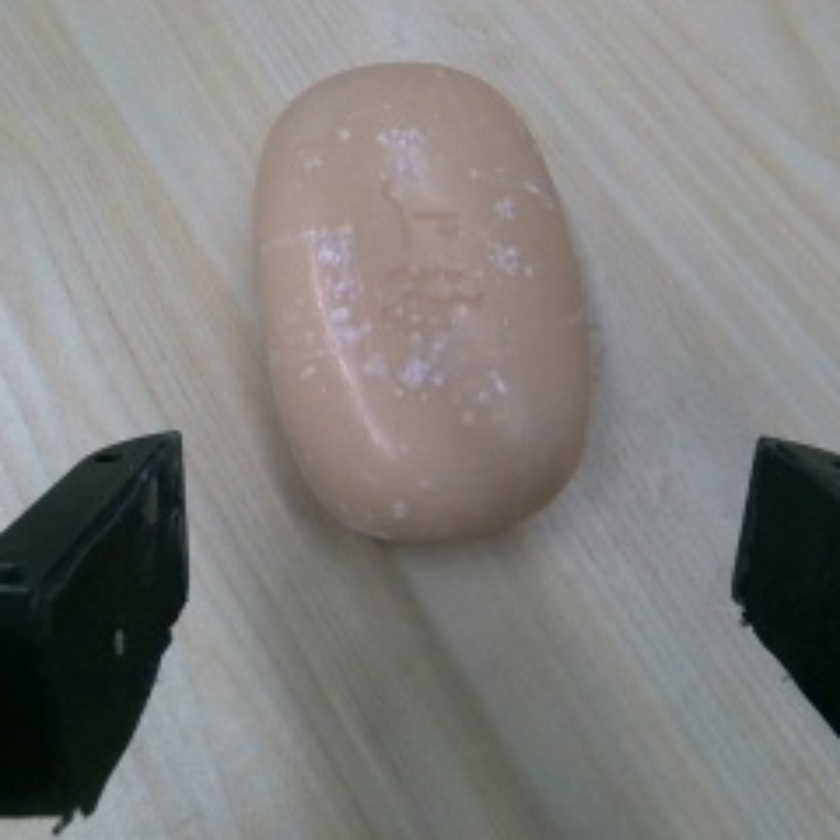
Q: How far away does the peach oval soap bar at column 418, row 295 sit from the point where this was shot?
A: ~129 mm
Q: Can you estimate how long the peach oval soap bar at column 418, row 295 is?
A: ~90 mm
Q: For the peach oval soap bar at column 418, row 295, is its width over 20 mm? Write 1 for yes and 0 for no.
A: 1
